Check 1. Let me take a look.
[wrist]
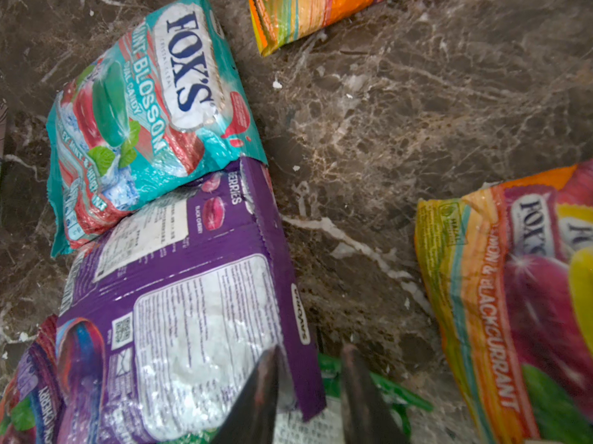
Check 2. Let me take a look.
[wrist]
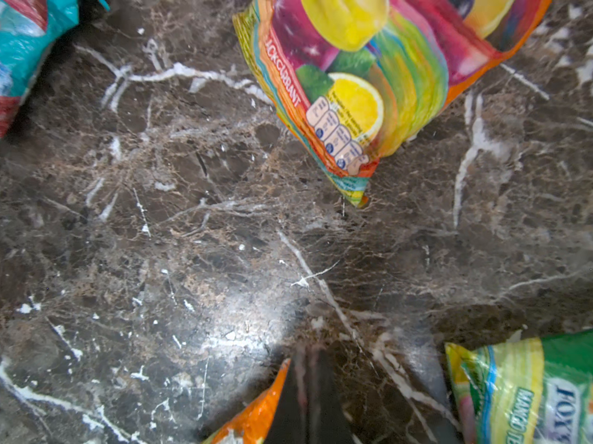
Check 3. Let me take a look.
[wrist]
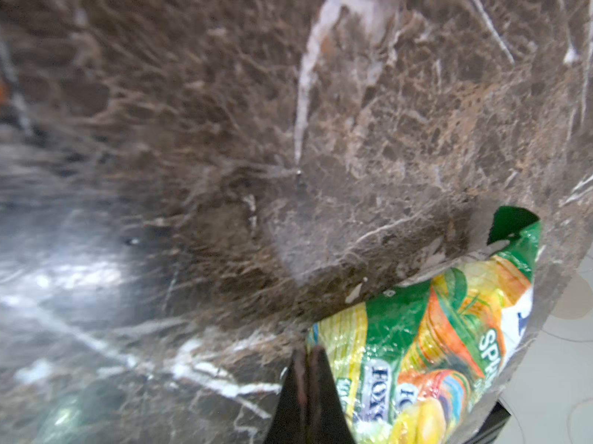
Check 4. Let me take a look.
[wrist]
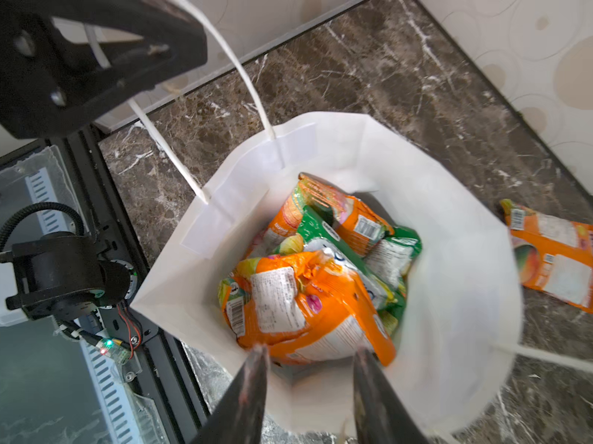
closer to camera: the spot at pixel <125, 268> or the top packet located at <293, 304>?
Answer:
The top packet located at <293, 304>.
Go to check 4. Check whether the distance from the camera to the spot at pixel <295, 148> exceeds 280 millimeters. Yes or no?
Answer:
No.
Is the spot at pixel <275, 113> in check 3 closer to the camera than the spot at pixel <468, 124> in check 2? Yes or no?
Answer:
Yes.
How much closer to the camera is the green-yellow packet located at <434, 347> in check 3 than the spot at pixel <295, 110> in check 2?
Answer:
24 millimeters.
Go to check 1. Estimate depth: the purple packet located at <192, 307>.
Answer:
111 millimeters.
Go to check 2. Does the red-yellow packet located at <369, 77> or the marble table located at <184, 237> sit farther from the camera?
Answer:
The marble table.
